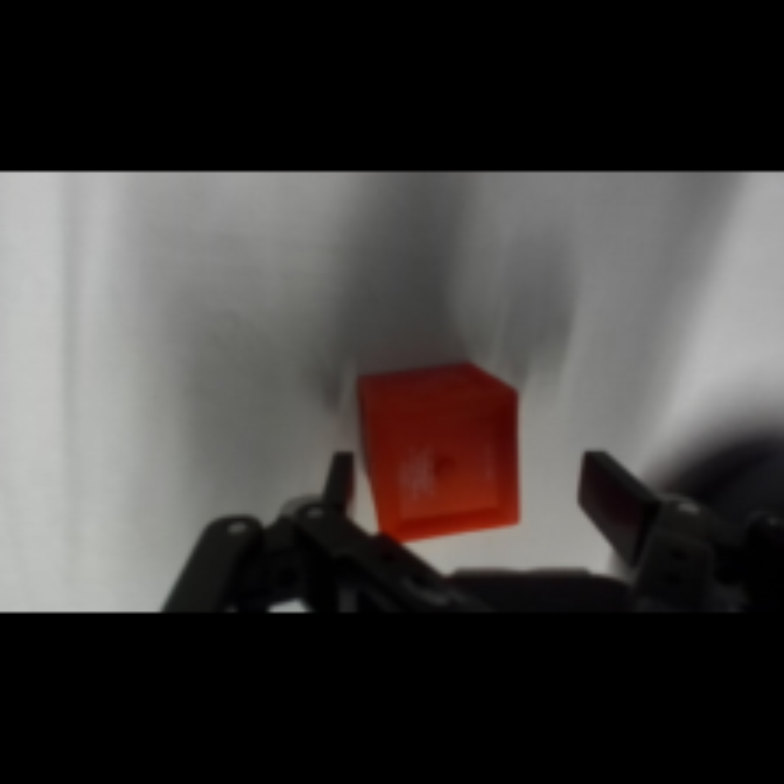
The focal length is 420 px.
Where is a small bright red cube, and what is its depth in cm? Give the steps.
Pixel: (439, 449)
Edge pixels: (368, 460), (517, 440)
Size in the image = √((517 - 368)² + (460 - 440)²) = 150 px
True size ≈ 5.5 cm
Distance = focal length × true size / size in the image = 420 × 5.5 / 150 = 15.4 cm
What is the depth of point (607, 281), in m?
0.196
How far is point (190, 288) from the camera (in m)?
0.176
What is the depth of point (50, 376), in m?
0.178
